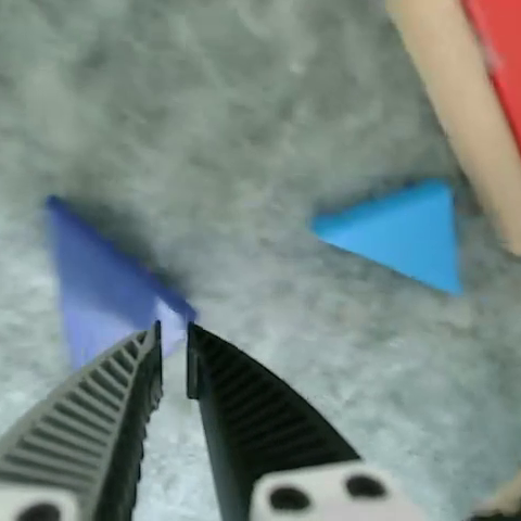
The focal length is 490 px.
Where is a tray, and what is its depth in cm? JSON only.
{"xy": [459, 109], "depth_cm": 12.0}
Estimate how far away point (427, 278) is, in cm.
14.4
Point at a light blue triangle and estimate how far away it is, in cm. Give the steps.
Position in the image: (399, 232)
Endpoints: (334, 245), (456, 235)
Size in the image = sqrt((456 - 334)^2 + (245 - 235)^2) = 122 px
Physical size: about 3.5 cm
Depth = focal length * physical size / size in the image = 490 * 3.5 / 122 = 14.1 cm
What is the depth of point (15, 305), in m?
0.148
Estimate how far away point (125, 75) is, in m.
0.120
